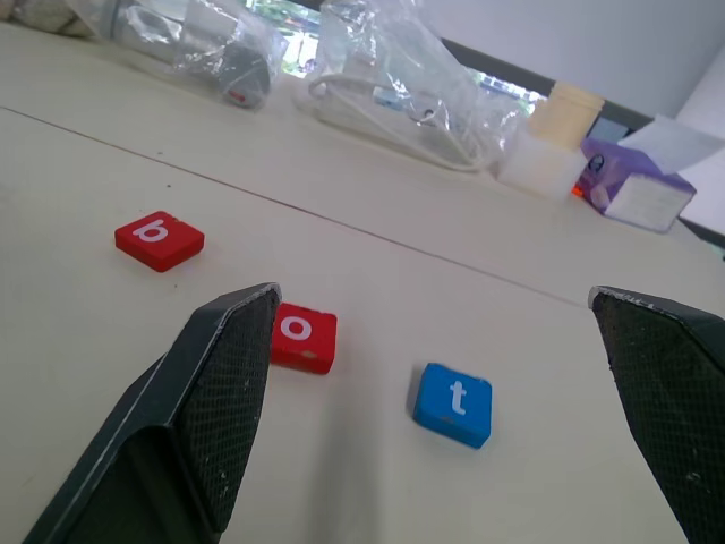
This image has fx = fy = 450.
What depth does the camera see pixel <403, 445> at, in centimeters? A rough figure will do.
15 cm

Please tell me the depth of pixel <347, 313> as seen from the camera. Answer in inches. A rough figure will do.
8 in

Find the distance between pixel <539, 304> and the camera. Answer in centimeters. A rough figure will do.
26 cm

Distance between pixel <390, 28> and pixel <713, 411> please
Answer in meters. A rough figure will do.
0.43 m

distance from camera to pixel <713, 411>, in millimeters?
65 mm

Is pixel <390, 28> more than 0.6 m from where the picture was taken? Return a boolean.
false

